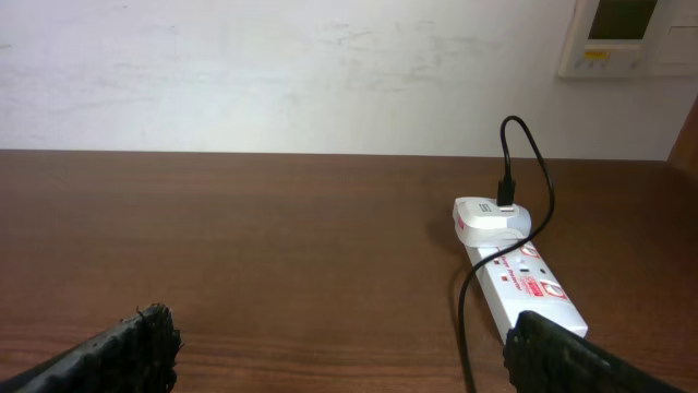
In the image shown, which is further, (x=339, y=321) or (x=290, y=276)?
(x=290, y=276)

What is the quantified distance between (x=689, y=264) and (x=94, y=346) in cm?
52.2

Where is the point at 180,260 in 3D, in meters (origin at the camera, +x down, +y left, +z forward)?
(0.069, 0.176, 0.376)

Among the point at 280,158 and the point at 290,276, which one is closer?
the point at 290,276

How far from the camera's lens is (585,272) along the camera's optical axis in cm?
36.5

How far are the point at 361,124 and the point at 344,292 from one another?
1.107 feet

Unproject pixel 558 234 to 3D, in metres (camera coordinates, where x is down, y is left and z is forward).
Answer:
(0.047, -0.258, 0.425)

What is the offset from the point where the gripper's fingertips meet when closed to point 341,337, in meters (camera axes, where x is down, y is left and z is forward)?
(0.083, 0.003, 0.198)

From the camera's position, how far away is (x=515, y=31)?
52.4cm

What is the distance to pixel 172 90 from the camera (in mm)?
574

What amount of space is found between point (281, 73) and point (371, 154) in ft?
0.658

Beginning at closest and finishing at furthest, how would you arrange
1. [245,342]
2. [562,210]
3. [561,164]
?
[245,342]
[562,210]
[561,164]

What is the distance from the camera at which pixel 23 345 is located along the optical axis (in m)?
0.283

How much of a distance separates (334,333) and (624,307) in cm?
26.9

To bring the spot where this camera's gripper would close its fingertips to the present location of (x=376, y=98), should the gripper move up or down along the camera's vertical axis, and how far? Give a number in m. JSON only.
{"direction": "up", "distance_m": 0.192}

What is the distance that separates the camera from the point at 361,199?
0.490 meters

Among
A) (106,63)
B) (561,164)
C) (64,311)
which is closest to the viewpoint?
(64,311)

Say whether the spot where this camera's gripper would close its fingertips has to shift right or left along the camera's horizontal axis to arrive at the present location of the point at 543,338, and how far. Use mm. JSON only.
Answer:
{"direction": "right", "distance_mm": 45}

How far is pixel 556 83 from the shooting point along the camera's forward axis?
56.0cm

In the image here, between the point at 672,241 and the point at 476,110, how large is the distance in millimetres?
309

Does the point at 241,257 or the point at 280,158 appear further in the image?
the point at 280,158

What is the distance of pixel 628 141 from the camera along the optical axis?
603 mm

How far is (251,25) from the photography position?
52.6 cm

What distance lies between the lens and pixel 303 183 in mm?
528

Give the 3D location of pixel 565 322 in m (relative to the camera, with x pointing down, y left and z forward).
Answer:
(0.100, -0.173, 0.276)

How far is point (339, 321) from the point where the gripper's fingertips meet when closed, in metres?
0.226

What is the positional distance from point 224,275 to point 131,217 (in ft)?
0.601
